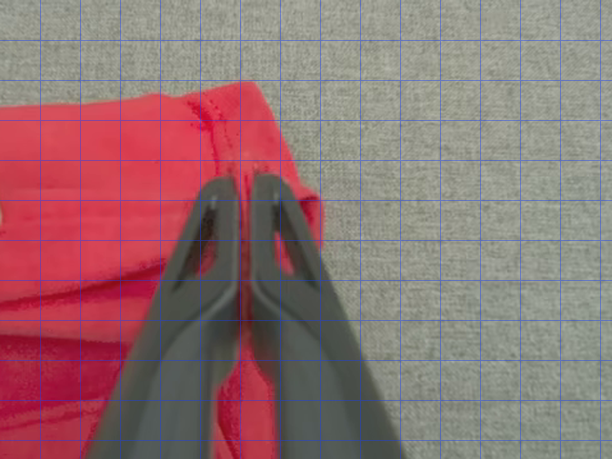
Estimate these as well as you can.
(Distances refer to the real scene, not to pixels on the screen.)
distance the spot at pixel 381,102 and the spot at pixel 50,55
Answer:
10.4 cm.
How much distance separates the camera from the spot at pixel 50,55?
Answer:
18.4 cm.
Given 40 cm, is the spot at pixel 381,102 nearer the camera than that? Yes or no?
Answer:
Yes.
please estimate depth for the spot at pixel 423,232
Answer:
18.2 cm.
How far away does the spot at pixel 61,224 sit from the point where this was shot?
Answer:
13.4 cm.
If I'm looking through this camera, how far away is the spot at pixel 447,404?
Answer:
16.8 cm.
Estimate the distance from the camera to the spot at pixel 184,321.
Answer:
7.3 cm.
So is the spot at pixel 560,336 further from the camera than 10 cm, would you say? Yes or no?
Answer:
Yes.
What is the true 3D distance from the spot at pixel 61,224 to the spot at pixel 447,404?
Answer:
10.3 cm.
